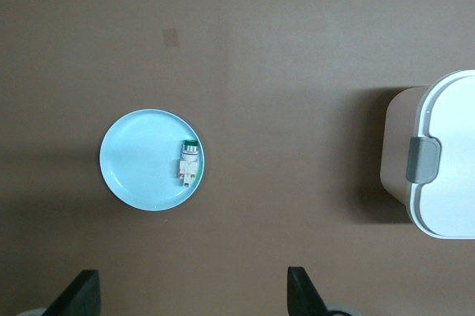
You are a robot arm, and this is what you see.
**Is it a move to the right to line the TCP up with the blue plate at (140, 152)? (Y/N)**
N.

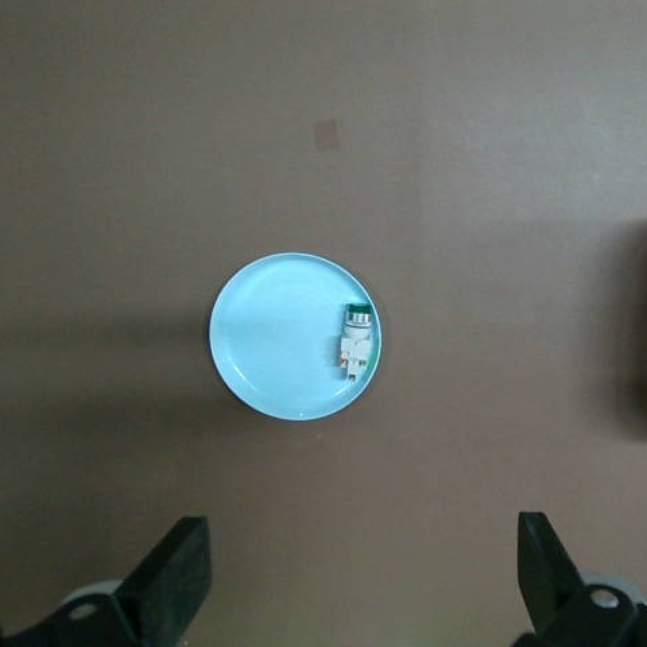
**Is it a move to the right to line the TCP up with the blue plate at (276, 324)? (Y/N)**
N.

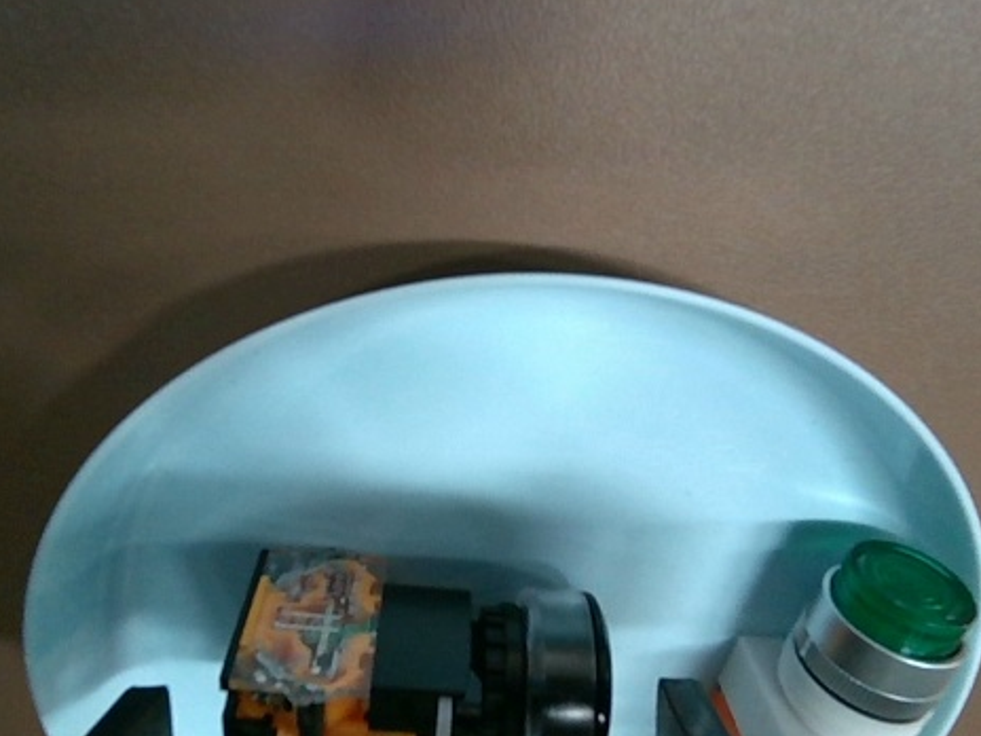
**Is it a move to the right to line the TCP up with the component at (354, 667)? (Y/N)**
N.

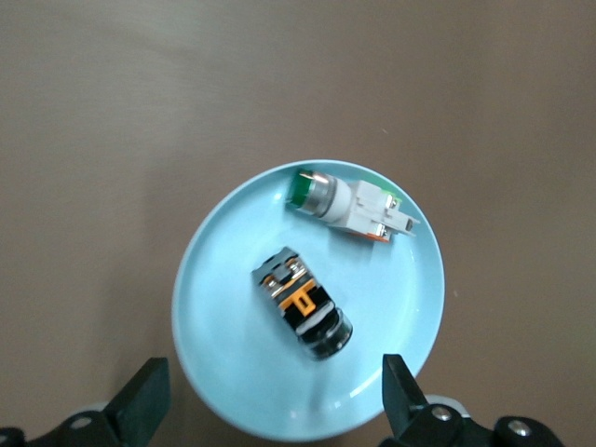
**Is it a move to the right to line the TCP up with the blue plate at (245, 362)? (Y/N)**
N.

